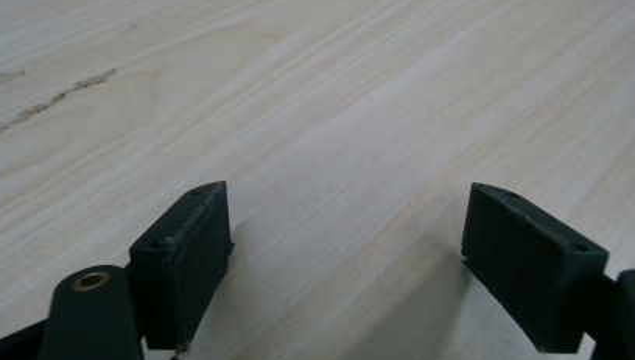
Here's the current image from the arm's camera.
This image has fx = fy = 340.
(1) Compared with point x=444, y=106, is point x=612, y=35 farther from the camera?
Solution: Yes
(2) Compared with point x=613, y=159, is point x=56, y=278 farther from the camera?
Solution: No
(3) Compared with point x=564, y=351, is the faint scuff located at x=49, y=106 farther from the camera?
Solution: Yes
(4) Compared with point x=383, y=66, is point x=234, y=228 farther from the camera?
Solution: No
(5) what's the real distance point x=383, y=66 to the faint scuff located at x=49, y=106
(in inches)
Solution: 5.3 in
